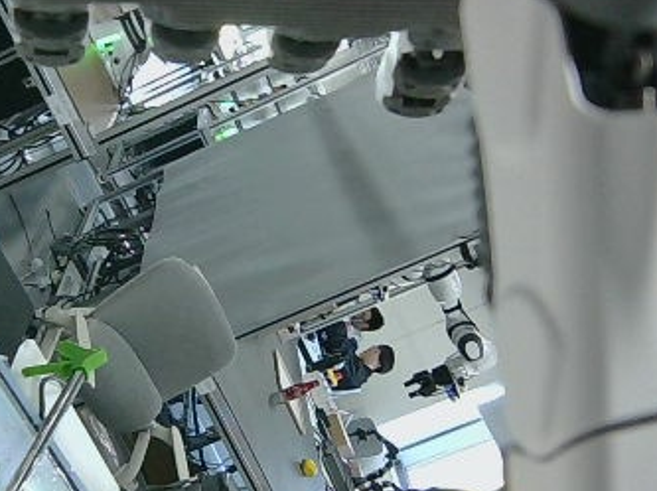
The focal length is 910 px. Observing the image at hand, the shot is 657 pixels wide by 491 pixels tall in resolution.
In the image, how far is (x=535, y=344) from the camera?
0.092 meters

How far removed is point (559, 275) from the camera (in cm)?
8.7

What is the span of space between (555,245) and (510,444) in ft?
0.085

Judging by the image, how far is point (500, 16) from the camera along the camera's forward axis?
8.0cm

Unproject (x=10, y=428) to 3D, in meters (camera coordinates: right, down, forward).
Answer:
(-0.342, 0.199, 0.952)

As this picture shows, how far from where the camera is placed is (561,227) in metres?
0.085

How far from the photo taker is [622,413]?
9.1 centimetres

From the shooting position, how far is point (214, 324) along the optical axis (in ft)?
7.253

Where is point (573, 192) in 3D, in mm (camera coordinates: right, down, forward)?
(21, -5, 83)

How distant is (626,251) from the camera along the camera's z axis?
8.4 cm

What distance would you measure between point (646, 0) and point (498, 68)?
0.044 ft

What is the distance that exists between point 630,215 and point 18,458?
37.47 inches

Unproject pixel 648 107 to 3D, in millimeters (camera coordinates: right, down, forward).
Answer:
(26, -11, 79)

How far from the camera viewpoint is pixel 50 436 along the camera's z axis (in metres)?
0.991

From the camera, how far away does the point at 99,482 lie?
123.6cm
